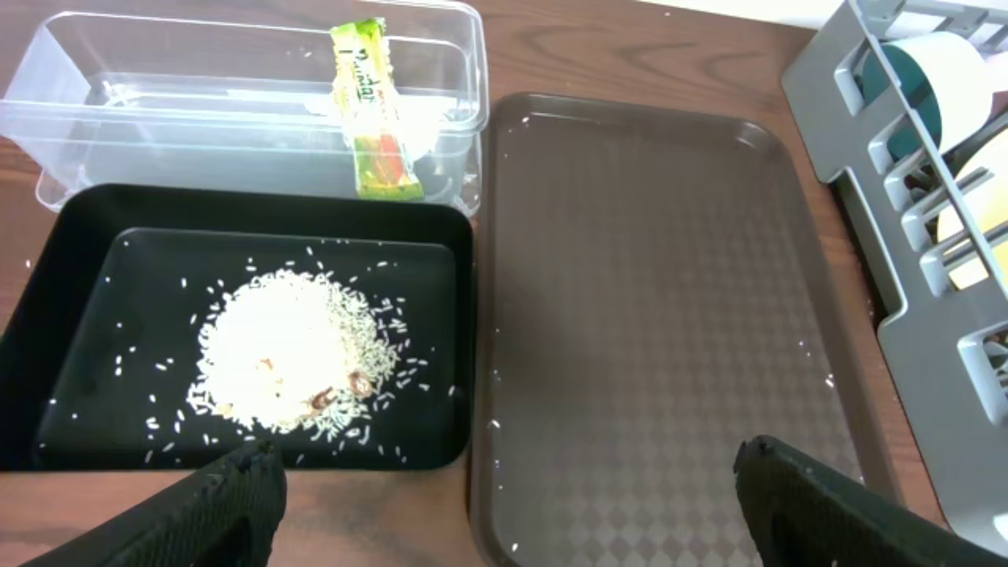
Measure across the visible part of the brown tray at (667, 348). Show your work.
Physical size ≈ 30.1 cm
Edge pixels: (480, 328), (850, 341)
Size in pixels = √((850 − 480)² + (341 − 328)²) = 370 px
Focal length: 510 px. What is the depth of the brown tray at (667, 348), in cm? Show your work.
Depth = focal length × physical size ÷ size in pixels = 510 × 30.1 ÷ 370 = 41.5 cm
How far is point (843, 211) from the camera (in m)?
0.49
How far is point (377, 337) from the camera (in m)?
0.36
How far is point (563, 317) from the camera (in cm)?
39.3
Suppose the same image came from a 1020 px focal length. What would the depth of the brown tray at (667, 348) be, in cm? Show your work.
Depth = focal length × physical size ÷ size in pixels = 1020 × 30.1 ÷ 370 = 83.0 cm
